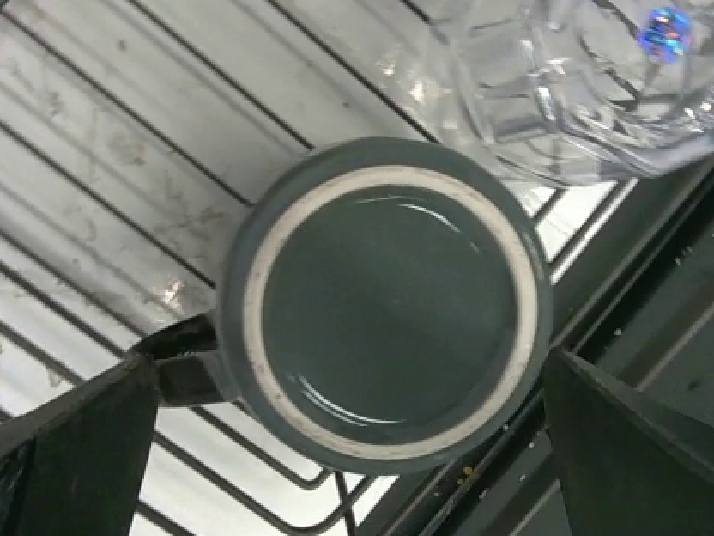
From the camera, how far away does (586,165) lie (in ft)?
0.541

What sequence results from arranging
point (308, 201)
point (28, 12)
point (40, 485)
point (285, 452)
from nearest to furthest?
1. point (40, 485)
2. point (308, 201)
3. point (28, 12)
4. point (285, 452)

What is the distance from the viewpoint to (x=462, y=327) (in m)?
0.160

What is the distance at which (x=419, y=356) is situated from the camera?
0.525 ft

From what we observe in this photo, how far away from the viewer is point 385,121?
261mm

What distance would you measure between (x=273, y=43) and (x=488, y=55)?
0.377 ft

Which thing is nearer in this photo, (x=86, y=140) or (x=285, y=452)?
(x=86, y=140)

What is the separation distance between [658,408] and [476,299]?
5.9cm

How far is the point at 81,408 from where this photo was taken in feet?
0.356

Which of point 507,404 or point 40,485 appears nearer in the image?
point 40,485

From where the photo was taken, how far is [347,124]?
10.24 inches

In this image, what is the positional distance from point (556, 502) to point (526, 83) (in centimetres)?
20.3

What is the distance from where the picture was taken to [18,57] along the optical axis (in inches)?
9.62

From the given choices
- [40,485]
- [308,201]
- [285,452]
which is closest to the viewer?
[40,485]

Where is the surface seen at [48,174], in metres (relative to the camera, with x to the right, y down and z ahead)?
(-0.115, -0.035, 0.252)

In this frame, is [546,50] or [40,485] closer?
[40,485]

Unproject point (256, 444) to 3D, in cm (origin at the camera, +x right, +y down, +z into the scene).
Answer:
(-4.1, 7.3, 27.6)

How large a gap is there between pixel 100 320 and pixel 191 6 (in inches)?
4.87

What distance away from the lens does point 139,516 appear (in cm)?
27.6

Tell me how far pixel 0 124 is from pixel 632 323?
262mm

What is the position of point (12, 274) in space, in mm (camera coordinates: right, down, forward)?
(-132, 2, 256)

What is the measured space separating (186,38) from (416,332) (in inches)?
6.10

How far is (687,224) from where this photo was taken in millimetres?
281
